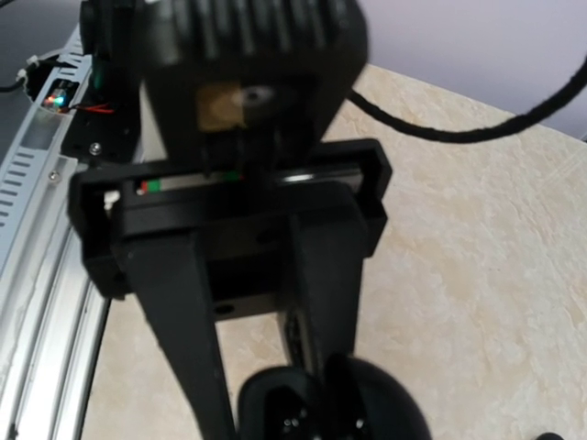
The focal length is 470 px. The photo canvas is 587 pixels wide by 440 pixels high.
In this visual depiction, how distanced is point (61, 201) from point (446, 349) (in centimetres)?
38.5

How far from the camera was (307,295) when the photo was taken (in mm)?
119

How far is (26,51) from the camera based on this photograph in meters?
0.473

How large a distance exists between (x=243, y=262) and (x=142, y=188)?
1.71 inches

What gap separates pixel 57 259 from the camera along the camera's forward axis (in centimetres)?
36.5

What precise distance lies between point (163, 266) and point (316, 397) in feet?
0.160

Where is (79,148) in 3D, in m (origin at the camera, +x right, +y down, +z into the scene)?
(-0.200, -0.068, 0.422)

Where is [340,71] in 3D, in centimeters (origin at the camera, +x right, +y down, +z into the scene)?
(0.8, -2.3, 6.9)

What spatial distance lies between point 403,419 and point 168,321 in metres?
0.059

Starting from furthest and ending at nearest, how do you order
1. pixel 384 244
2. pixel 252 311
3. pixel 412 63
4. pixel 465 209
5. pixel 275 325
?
pixel 412 63 → pixel 465 209 → pixel 384 244 → pixel 275 325 → pixel 252 311

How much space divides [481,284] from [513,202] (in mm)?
154

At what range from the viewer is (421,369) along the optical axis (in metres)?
0.414

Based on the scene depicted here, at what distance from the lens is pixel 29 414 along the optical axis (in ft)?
0.983

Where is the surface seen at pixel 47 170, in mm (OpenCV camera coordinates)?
(-224, -47, 403)

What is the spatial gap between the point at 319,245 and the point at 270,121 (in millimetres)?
47

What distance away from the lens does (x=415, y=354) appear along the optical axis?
1.378 ft

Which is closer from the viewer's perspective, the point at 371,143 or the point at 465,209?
the point at 371,143

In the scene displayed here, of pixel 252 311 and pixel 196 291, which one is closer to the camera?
pixel 196 291

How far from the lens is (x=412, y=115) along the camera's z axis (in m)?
0.603

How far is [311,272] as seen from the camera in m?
0.121

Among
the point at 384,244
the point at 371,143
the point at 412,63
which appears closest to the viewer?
the point at 371,143

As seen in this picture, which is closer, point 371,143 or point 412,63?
point 371,143

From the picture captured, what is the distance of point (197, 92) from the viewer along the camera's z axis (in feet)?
0.232
